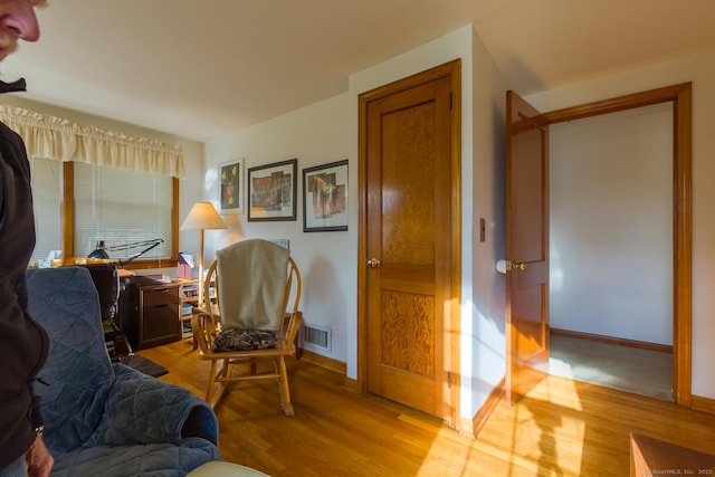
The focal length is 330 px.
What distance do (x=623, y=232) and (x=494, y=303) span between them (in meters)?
2.28

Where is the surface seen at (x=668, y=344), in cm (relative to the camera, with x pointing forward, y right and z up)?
(314, 295, -101)

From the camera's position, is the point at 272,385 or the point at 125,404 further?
the point at 272,385

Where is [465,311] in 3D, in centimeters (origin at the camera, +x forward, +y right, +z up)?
(189, 61, -41)

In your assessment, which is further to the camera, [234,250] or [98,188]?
[98,188]

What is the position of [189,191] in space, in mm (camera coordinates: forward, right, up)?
(4078, -2072, 578)

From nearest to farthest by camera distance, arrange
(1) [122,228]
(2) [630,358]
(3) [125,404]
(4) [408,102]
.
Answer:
(3) [125,404] < (4) [408,102] < (2) [630,358] < (1) [122,228]

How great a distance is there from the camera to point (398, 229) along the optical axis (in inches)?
85.3

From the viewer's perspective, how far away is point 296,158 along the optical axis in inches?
123

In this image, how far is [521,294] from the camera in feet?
7.27

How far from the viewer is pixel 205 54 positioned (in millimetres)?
2166

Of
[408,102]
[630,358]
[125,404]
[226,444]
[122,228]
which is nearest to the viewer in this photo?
[125,404]

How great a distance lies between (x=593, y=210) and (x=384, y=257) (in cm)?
275

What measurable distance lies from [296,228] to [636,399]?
286 centimetres

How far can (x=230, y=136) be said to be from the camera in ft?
12.6

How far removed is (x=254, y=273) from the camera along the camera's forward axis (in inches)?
96.8

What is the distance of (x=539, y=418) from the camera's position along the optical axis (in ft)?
6.58

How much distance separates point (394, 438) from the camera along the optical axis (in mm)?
1794

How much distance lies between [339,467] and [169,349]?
2.40 metres

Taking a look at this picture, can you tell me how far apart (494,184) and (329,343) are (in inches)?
71.2

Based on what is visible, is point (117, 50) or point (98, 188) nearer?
point (117, 50)

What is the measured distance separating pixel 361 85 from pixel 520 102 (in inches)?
42.3

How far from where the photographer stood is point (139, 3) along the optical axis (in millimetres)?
1694
